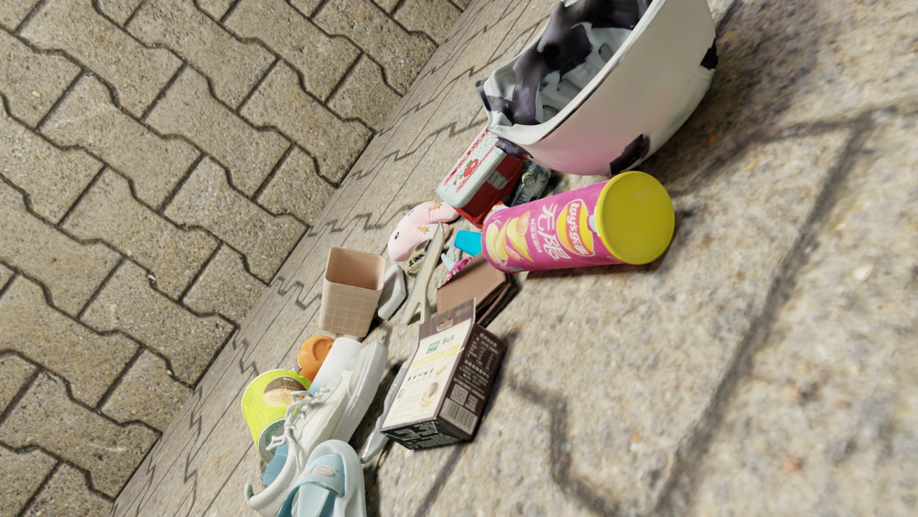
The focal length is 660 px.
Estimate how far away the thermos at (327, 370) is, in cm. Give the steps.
Edges: (351, 338), (268, 486)
Physical size across the line of sight ~ 22.5 cm
Size in pixels = sqrt((351 - 268)**2 + (486 - 338)**2) = 170 px
Distance = focal length * physical size / size in pixels = 660 * 22.5 / 170 = 87.4 cm
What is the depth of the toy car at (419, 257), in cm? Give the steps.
Edges: (428, 240), (411, 277)
Physical size across the line of sight ~ 6.1 cm
Size in pixels = sqrt((428 - 411)**2 + (277 - 240)**2) = 41 px
Distance = focal length * physical size / size in pixels = 660 * 6.1 / 41 = 98.2 cm
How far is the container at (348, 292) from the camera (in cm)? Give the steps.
Edges: (359, 251), (342, 335)
Physical size across the line of sight ~ 13.6 cm
Size in pixels = sqrt((359 - 342)**2 + (335 - 251)**2) = 86 px
Distance = focal length * physical size / size in pixels = 660 * 13.6 / 86 = 104.4 cm
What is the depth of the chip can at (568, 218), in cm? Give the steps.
Edges: (481, 230), (675, 219)
Physical size across the line of sight ~ 17.5 cm
Size in pixels = sqrt((675 - 481)**2 + (230 - 219)**2) = 194 px
Distance = focal length * physical size / size in pixels = 660 * 17.5 / 194 = 59.5 cm
